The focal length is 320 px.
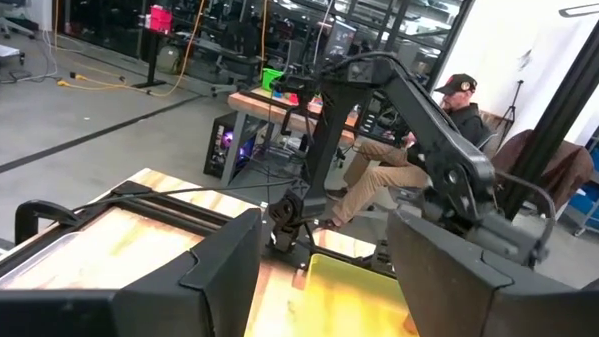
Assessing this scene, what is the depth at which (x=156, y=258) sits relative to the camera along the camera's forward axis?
58.4 centimetres

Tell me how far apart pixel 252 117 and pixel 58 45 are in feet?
13.66

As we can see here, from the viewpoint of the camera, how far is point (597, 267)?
10.151ft

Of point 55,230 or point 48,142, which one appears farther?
point 48,142

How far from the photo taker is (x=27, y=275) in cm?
47.6

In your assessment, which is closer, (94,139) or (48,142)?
(48,142)

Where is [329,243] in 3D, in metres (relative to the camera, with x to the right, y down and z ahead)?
(0.074, 0.185, 0.799)

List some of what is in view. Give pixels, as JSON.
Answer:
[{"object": "person", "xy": [458, 116]}]

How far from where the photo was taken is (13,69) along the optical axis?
3406 mm

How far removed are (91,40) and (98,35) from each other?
14.3 cm

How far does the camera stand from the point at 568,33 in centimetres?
363.3

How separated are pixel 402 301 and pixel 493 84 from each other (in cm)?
431.6

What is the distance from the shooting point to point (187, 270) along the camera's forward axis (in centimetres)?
6.4

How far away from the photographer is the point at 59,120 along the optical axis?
278.5 centimetres

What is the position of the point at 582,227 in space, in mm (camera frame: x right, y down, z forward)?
(3237, 675, 3662)

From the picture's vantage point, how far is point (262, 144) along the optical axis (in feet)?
10.19

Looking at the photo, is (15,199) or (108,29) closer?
(15,199)

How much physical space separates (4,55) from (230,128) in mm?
2685
